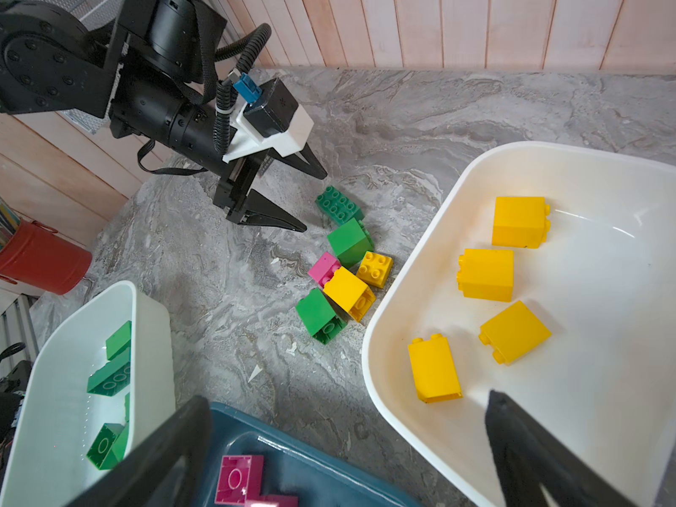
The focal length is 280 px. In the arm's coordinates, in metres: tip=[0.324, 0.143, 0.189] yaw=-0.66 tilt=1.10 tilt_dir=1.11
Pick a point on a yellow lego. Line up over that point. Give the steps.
Yellow lego: at (437, 382)
Where the gripper would land: (404, 428)
Gap right in the image ≈ 0.022 m
Gap up in the image ≈ 0.029 m
Image right, in the arm's axes = (cos(yaw), sin(yaw)) = (cos(-0.66), sin(-0.66)) = (0.790, -0.613)
Image up, in the arm's axes = (-sin(yaw), cos(yaw)) = (0.613, 0.790)
Move = gap right · image right + gap up · image up = 0.022 · (0.790, -0.613) + 0.029 · (0.613, 0.790) = (0.035, 0.009) m
New position = tip + move = (0.324, 0.143) + (0.035, 0.009) = (0.359, 0.152) m
Length of the move = √(0.035² + 0.009²) = 0.036 m
Lined up before the move (within 0.02 m)? 0.036 ≥ 0.02, so no
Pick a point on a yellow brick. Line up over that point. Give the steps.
Yellow brick: at (484, 277)
Where the gripper would land: (404, 428)
Gap right in the image ≈ 0.074 m
Gap up in the image ≈ 0.103 m
Image right, in the arm's axes = (cos(yaw), sin(yaw)) = (cos(-0.66), sin(-0.66)) = (0.790, -0.613)
Image up, in the arm's axes = (-sin(yaw), cos(yaw)) = (0.613, 0.790)
Move = gap right · image right + gap up · image up = 0.074 · (0.790, -0.613) + 0.103 · (0.613, 0.790) = (0.122, 0.036) m
New position = tip + move = (0.324, 0.143) + (0.122, 0.036) = (0.446, 0.179) m
Length of the move = √(0.122² + 0.036²) = 0.127 m
Lined up before the move (within 0.02 m)? 0.127 ≥ 0.02, so no
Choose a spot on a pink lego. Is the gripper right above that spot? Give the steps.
Pink lego: at (242, 469)
Where the gripper would land: (404, 428)
Gap right in the image ≈ -0.155 m
Gap up in the image ≈ -0.022 m
Image right, in the arm's axes = (cos(yaw), sin(yaw)) = (cos(-0.66), sin(-0.66)) = (0.790, -0.613)
Image up, in the arm's axes = (-sin(yaw), cos(yaw)) = (0.613, 0.790)
Move = gap right · image right + gap up · image up = -0.155 · (0.790, -0.613) + (-0.022) · (0.613, 0.790) = (-0.136, 0.078) m
New position = tip + move = (0.324, 0.143) + (-0.136, 0.078) = (0.188, 0.221) m
Length of the move = √((-0.136)² + 0.078²) = 0.157 m
Lined up (within 0.02 m)? 0.157 ≥ 0.02, so no
